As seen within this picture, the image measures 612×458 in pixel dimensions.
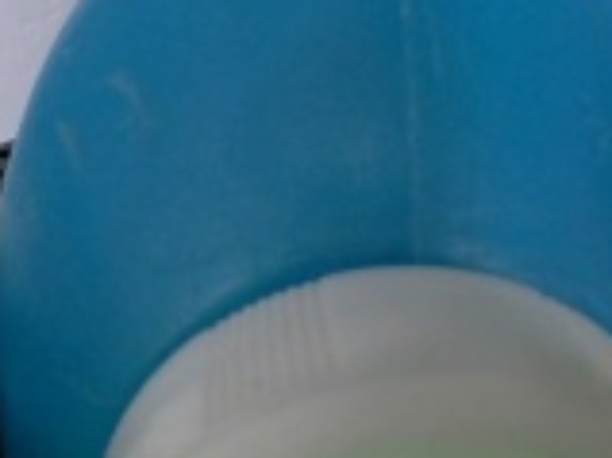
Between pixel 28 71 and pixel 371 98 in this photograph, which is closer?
pixel 371 98

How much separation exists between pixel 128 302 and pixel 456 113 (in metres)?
0.037

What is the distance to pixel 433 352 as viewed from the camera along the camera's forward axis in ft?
0.219

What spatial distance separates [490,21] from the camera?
0.087 m

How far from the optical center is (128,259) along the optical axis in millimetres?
81

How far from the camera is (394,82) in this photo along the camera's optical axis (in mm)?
82

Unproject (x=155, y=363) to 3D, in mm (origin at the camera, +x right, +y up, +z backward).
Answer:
(-14, -13, -79)

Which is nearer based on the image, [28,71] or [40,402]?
[40,402]

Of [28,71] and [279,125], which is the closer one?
[279,125]

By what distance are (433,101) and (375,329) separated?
0.083 feet

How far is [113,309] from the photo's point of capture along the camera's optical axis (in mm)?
81

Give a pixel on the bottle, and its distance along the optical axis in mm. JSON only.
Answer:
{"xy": [352, 117], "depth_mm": 81}

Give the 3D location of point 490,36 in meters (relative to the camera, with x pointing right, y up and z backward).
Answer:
(0.019, 0.020, -0.086)

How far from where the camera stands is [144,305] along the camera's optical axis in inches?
3.13

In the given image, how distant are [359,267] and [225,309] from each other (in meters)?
0.013

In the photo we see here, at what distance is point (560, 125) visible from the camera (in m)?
0.087

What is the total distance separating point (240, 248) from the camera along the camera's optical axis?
7.8cm
